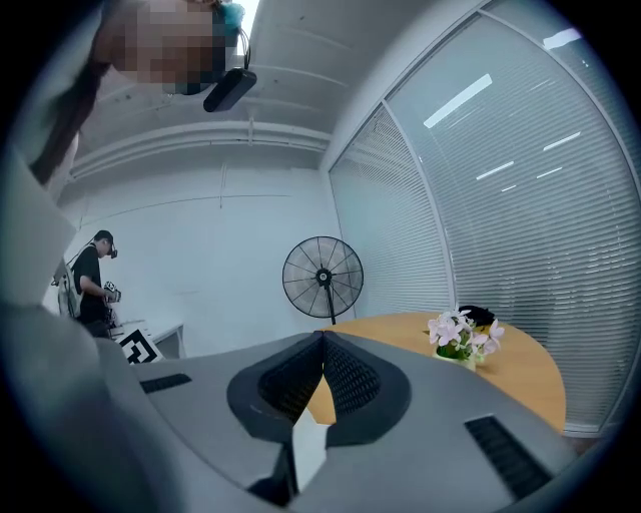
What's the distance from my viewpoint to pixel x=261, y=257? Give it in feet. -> Approximately 5.5 feet.
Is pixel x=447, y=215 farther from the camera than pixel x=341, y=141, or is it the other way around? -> Pixel x=341, y=141.
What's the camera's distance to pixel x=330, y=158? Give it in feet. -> Approximately 6.1 feet.
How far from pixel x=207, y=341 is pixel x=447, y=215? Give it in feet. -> Approximately 7.7 feet.
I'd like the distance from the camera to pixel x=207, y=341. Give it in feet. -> Approximately 4.1 feet.
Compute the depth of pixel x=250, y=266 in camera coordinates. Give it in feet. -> Approximately 5.2 feet.
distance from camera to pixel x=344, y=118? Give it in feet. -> Approximately 4.7 feet.
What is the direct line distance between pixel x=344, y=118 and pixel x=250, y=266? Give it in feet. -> Approximately 6.8 feet.
